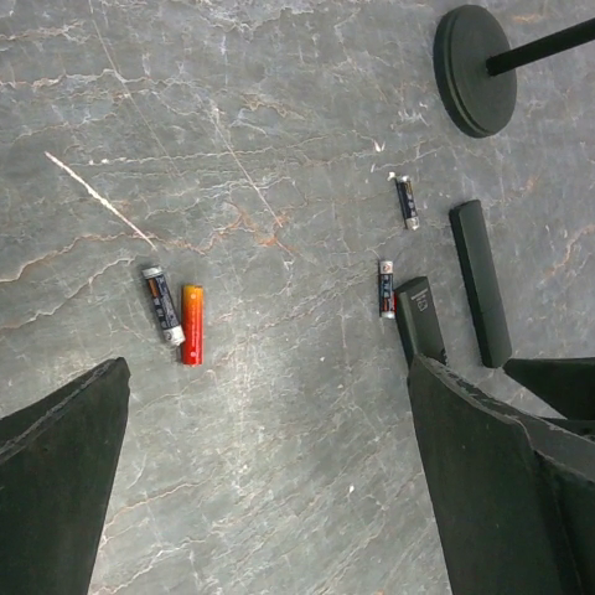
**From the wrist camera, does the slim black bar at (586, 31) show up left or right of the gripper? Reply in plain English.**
To line up with the slim black bar at (586, 31), the gripper must shift right.

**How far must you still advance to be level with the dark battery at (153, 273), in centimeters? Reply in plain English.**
To be level with the dark battery at (153, 273), the gripper must still advance 10.5 cm.

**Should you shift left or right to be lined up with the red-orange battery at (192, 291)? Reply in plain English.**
The lateral correction needed for the red-orange battery at (192, 291) is to the left.

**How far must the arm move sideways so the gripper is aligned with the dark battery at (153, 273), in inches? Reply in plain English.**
The left/right displacement of the dark battery at (153, 273) relative to the tool tip is 2.4 in left.

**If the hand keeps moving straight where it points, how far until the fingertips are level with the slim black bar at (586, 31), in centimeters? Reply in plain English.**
The forward distance from the fingertips along the tool axis to the slim black bar at (586, 31) is 33.0 cm.

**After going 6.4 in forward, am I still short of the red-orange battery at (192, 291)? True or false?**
false

